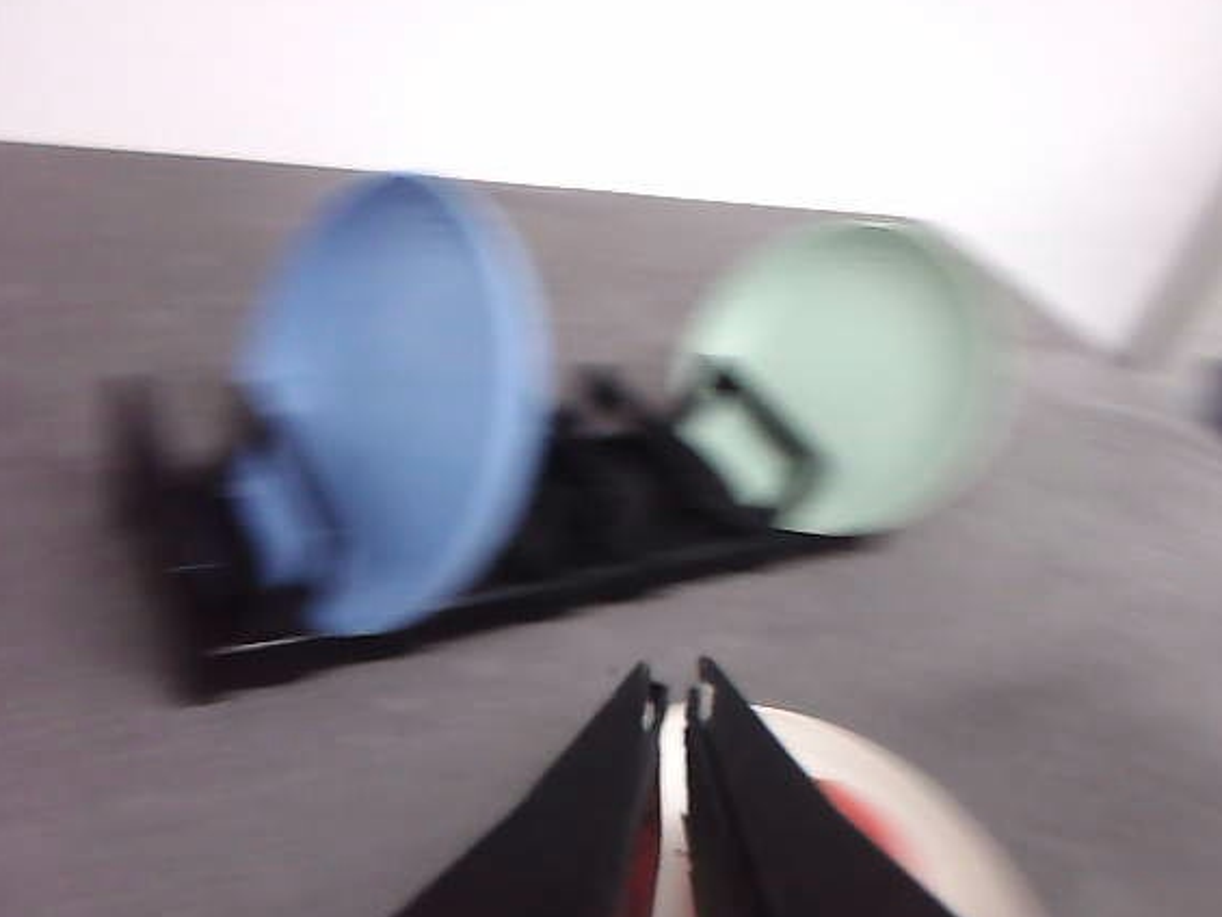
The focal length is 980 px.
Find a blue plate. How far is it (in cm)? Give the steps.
Location: (394, 364)
Endpoints: (380, 630), (405, 177)
Size in pixels = √((405 - 380)² + (630 - 177)²) = 454 px
Physical size ≈ 19.7 cm
Distance = focal length × physical size / size in pixels = 980 × 19.7 / 454 = 42.5 cm
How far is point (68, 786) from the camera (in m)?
0.356
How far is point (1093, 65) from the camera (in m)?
1.227
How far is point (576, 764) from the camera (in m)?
0.096
